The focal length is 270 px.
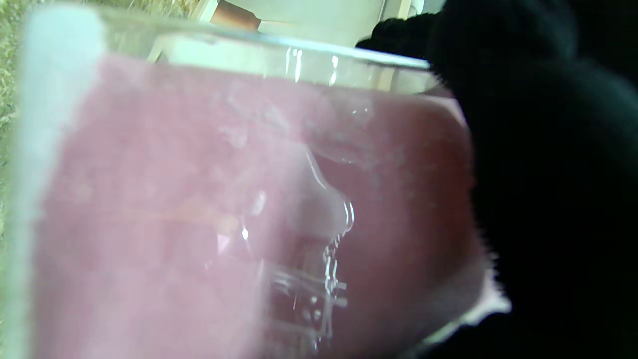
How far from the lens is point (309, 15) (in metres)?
0.696

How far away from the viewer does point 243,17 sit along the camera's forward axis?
0.647 metres

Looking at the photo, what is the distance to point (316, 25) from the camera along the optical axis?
2.267 ft
